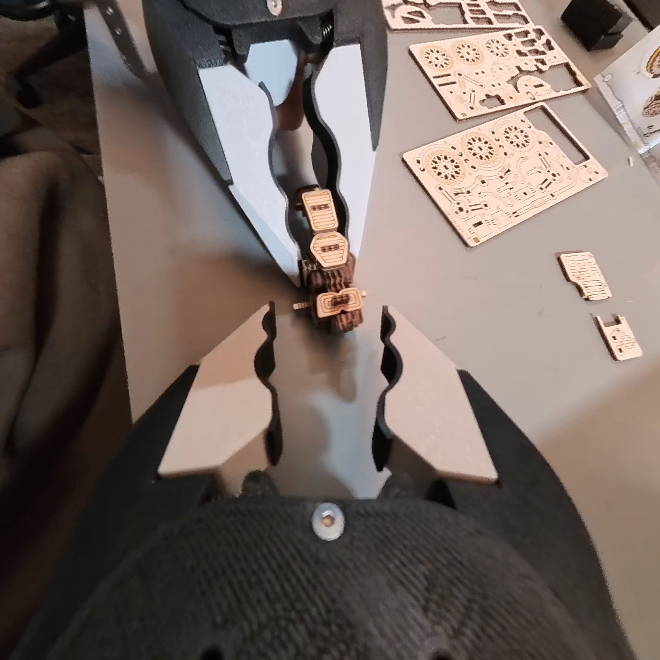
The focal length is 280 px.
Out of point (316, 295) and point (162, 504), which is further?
point (316, 295)

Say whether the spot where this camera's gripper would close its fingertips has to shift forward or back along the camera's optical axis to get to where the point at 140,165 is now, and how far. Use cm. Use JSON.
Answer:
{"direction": "forward", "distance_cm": 2.9}

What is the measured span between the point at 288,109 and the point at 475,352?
0.603 ft

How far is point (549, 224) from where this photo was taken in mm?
217

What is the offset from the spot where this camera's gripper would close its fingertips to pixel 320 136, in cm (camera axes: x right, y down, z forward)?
(-0.5, -8.3, -1.3)

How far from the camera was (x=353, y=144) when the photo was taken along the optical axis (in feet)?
0.45

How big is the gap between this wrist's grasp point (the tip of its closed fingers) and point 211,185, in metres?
0.12

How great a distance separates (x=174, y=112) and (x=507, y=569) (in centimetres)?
28.3

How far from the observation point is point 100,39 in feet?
0.68

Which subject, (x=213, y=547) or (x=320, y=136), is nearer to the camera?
(x=213, y=547)

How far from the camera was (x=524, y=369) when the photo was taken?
17.8 centimetres

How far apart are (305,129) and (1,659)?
1.130 ft

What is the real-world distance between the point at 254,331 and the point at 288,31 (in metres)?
0.13

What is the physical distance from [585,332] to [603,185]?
0.478ft

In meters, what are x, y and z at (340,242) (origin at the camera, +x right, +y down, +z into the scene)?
(0.005, -0.044, 0.140)

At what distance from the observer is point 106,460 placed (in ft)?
0.53

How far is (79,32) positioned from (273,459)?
5.678 feet

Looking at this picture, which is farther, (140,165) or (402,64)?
(402,64)

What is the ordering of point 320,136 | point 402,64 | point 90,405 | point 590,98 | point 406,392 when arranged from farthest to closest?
1. point 590,98
2. point 402,64
3. point 90,405
4. point 320,136
5. point 406,392

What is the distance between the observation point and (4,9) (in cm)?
107.4

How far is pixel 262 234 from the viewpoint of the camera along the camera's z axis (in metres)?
0.15

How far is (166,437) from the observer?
0.07 m

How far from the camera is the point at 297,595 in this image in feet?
0.14

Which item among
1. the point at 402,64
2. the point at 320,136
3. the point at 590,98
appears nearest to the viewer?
the point at 320,136

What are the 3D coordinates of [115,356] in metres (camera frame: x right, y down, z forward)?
(-0.134, 0.016, 0.173)

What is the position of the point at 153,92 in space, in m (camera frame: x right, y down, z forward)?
(-0.127, -0.171, 0.199)

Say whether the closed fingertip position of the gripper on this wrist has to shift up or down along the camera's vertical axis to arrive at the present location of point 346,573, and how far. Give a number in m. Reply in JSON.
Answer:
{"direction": "down", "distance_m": 0.053}
